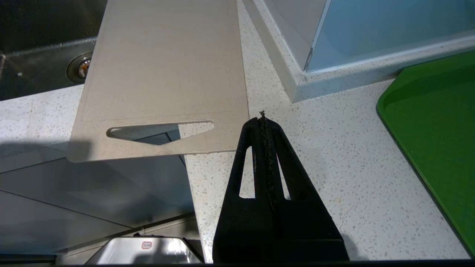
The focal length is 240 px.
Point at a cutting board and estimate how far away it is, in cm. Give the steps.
Location: (163, 67)
Endpoints: (85, 81), (243, 70)
Size in the image = sqrt((243 - 85)^2 + (81 - 70)^2) = 158 px
Actual size ≈ 25.1 cm
Distance from the camera = focal length * actual size / size in the image = 240 * 25.1 / 158 = 38.1 cm
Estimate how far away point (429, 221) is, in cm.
28.6
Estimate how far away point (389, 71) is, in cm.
35.9
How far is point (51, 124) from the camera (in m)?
0.35
